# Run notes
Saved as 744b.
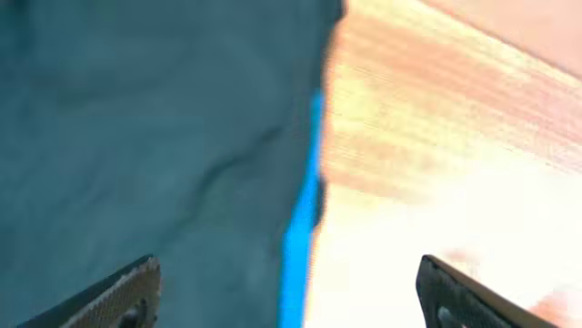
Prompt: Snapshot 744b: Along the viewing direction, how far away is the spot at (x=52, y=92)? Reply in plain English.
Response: The depth of the spot at (x=52, y=92) is 7.2 inches.

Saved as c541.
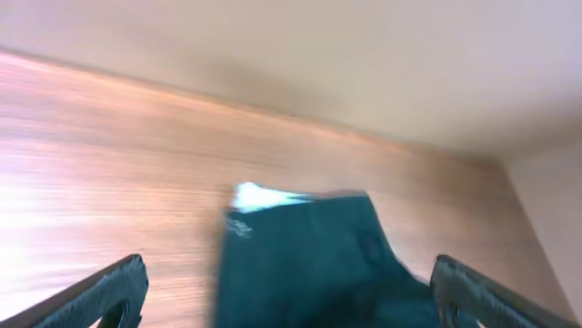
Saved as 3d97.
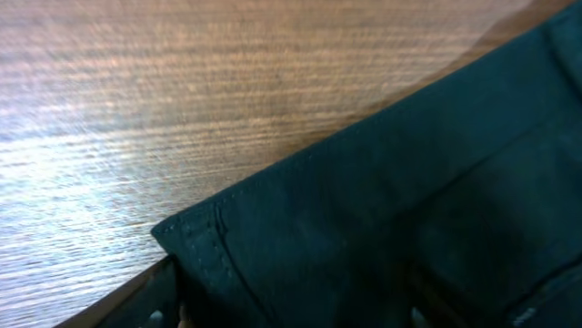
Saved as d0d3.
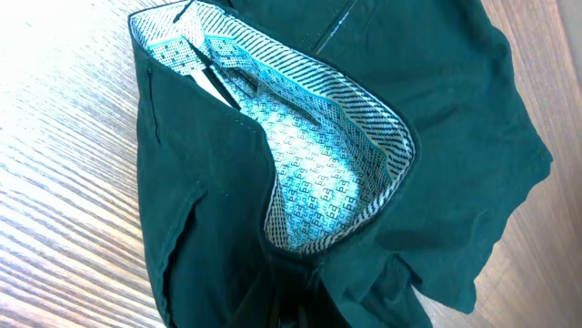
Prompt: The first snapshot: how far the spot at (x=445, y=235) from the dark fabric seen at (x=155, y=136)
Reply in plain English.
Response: The distance of the spot at (x=445, y=235) from the dark fabric seen at (x=155, y=136) is about 10.9 inches.

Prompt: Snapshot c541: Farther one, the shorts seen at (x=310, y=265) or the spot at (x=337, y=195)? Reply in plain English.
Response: Looking at the shorts seen at (x=310, y=265) and the spot at (x=337, y=195), the one further back is the spot at (x=337, y=195).

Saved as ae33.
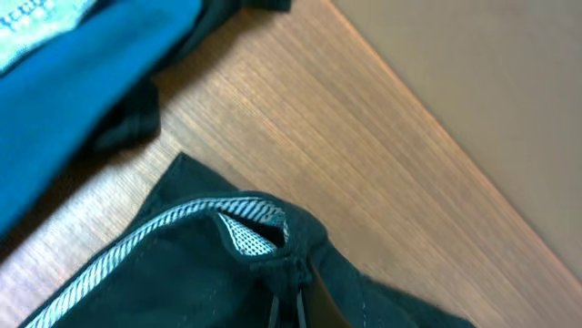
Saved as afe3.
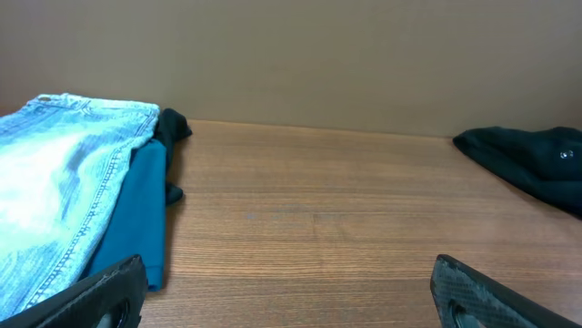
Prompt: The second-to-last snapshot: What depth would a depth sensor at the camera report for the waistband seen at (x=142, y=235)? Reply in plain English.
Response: The waistband seen at (x=142, y=235) lies at roughly 6.8 inches from the camera.

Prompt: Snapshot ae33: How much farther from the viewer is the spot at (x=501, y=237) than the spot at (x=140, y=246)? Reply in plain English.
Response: From the viewpoint, the spot at (x=501, y=237) is farther than the spot at (x=140, y=246) by approximately 6.6 inches.

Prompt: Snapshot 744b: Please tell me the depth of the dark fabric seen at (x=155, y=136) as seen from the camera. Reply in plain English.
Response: The estimated depth of the dark fabric seen at (x=155, y=136) from the camera is 7.3 inches.

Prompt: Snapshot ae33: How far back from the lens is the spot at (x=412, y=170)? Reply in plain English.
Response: In camera coordinates, the spot at (x=412, y=170) has a depth of 12.2 inches.

